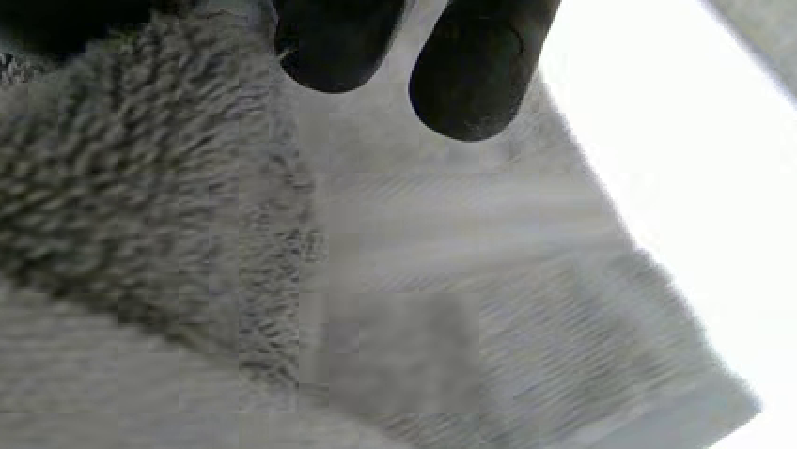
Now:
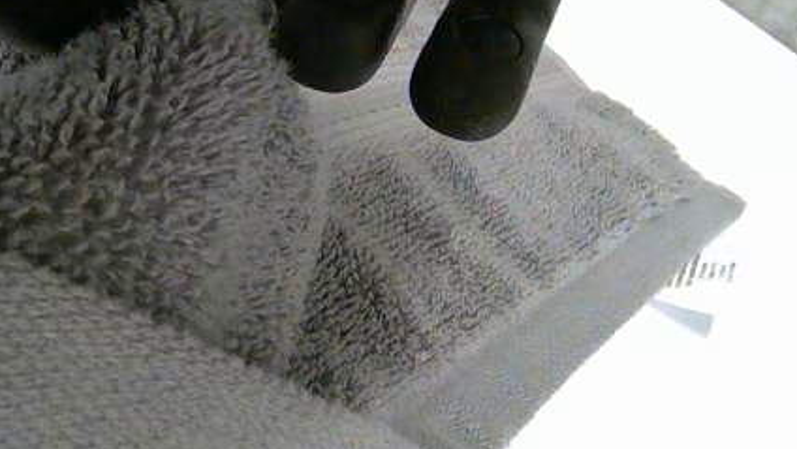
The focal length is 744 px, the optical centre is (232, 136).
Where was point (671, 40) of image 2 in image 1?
[754, 178]
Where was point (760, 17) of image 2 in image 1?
out of view
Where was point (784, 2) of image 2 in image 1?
out of view
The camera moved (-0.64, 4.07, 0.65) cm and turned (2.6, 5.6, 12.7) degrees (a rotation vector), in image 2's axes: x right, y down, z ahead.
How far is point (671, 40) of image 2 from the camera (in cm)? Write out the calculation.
In image 1: (754, 178)
Lens distortion: small
Without the rotation = (754, 178) rotated by (-2.6, -5.6, -12.7) degrees = (653, 107)
Shift in y = 107 - 40 = 67 px
Pixels from centre = 107 - 136 = -29 px
Depth = (focal length × move down - pixels from centre × move ahead) / shift = (744 × 4.07 - (-29) × 0.65) / 67 = (3028.08 - (-18.85)) / 67 = 3046.93 / 67 = 45.5 cm
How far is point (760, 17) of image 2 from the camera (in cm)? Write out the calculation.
In image 1: out of view, so can't triangulate
Depth by eye ≈ 54.9 cm
